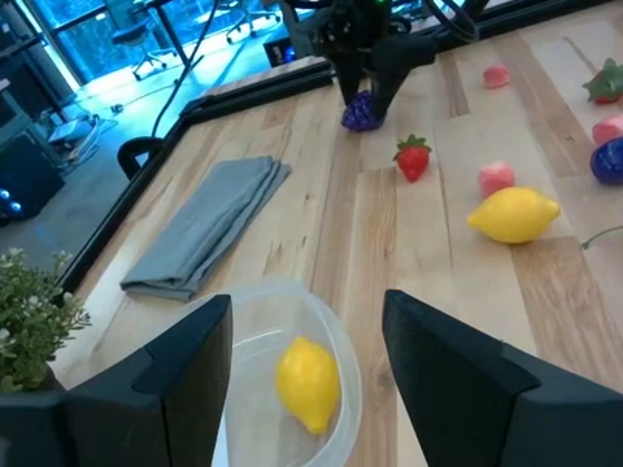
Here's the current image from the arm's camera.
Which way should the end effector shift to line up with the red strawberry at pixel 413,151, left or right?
Right.
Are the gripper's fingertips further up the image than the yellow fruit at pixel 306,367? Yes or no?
Yes.
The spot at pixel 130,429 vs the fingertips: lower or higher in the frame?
Lower.
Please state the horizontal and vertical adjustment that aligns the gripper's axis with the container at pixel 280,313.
2 mm to the right; 130 mm down.
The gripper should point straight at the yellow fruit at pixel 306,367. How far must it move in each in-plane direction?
15 mm to the right; 115 mm down.
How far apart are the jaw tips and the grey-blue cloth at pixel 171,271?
Roughly 352 mm.
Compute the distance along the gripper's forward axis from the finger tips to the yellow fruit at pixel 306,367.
Roughly 129 mm.
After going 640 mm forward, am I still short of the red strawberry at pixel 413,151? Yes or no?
No.
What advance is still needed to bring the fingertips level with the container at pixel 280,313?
Roughly 223 mm.
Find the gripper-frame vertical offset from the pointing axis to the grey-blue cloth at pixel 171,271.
130 mm down.
